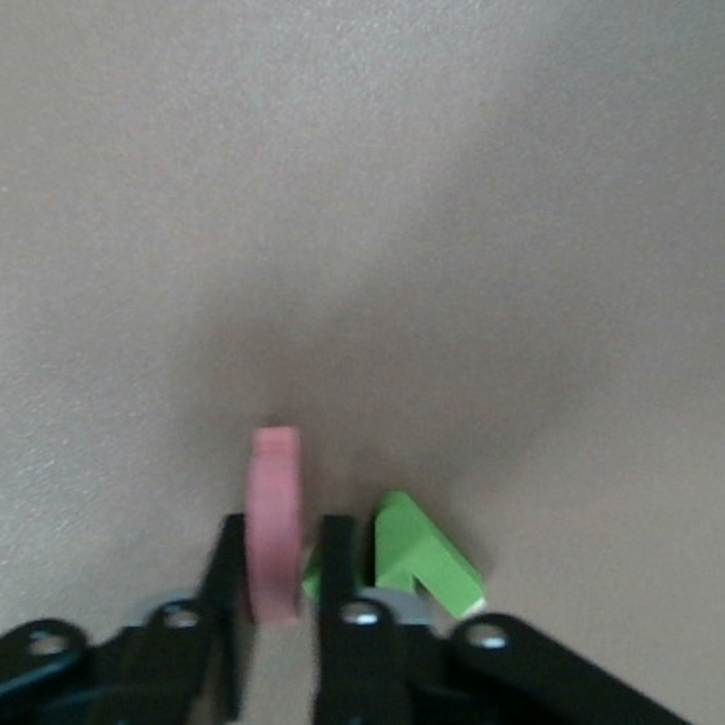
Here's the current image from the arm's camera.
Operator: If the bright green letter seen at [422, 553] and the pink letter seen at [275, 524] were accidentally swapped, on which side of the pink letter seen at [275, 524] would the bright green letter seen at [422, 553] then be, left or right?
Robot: Left
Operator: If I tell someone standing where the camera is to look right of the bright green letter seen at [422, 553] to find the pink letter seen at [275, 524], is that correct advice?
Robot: No
